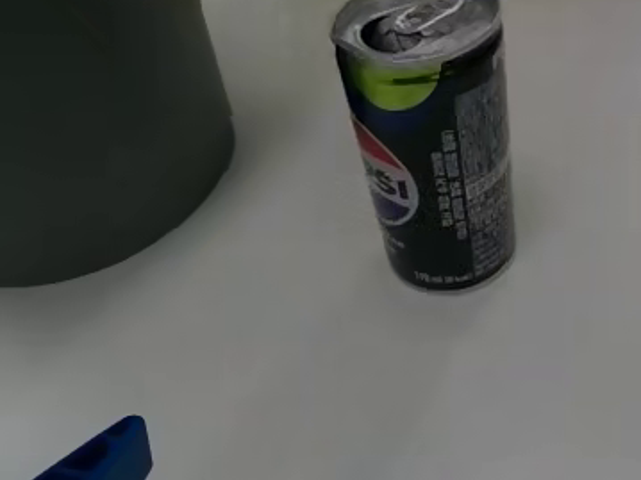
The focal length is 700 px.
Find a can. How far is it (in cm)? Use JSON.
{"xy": [432, 140], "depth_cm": 21.1}
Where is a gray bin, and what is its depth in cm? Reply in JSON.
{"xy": [84, 16], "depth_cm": 24.3}
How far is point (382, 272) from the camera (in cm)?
27.9
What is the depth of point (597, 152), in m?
0.31
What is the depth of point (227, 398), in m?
0.25
